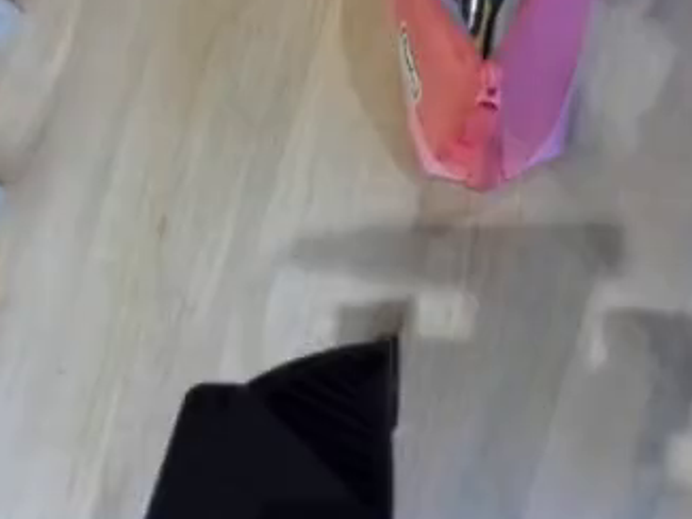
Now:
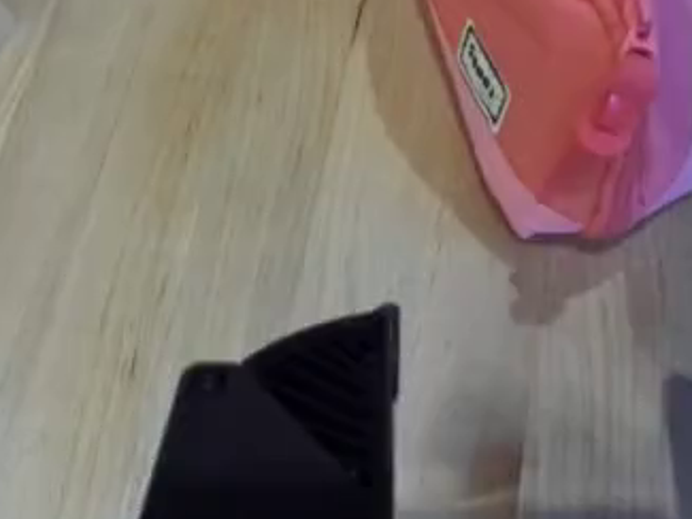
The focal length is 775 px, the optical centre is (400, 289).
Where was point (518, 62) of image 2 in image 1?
[427, 72]
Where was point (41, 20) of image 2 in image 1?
out of view
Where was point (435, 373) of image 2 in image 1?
[355, 259]
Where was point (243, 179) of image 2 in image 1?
[242, 97]
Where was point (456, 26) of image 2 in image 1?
[395, 21]
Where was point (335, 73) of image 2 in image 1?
[317, 15]
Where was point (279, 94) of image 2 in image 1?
[274, 28]
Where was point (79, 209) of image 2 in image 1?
[127, 104]
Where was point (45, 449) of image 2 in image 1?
[107, 272]
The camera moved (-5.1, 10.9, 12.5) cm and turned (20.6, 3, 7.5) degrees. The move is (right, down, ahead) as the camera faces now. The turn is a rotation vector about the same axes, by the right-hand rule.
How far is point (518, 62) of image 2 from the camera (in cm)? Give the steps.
Match in image 1: (427, 72)
Lens distortion: small
Corrected for the turn = (427, 72) rotated by (-20.6, -3, -7.5) degrees = (376, 357)
Disparity in y = 357 - 62 = 295 px
Pixels from centre = 357 - 289 = 68 px
Depth = (focal length * move down - pixels from centre * move ahead) / disparity = (775 * 10.9 - 68 * 12.5) / 295 = (8447.5 - 850) / 295 = 7597.5 / 295 = 25.8 cm
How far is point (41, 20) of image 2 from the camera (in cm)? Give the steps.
Match in image 1: out of view, so can't triangulate
Depth by eye ~ 34.9 cm
